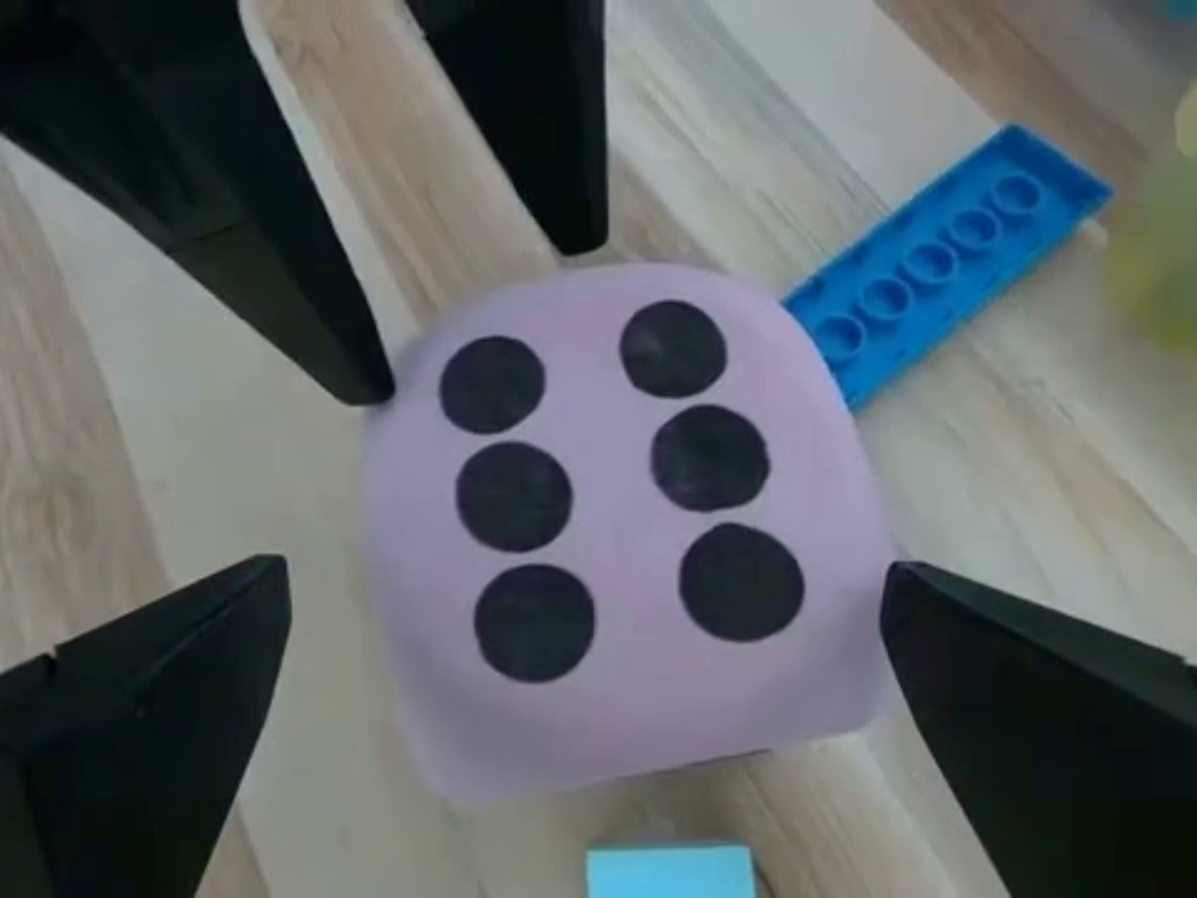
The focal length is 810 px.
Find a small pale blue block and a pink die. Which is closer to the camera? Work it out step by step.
Small pale blue block: at (667, 861), depth ≈ 15.7 cm
Pink die: at (627, 537), depth ≈ 11.6 cm
Comparison: 11.6 < 15.7
Closer to the camera: pink die
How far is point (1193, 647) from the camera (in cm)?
17.5
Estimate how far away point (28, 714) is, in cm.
6.3
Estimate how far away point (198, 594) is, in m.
0.091
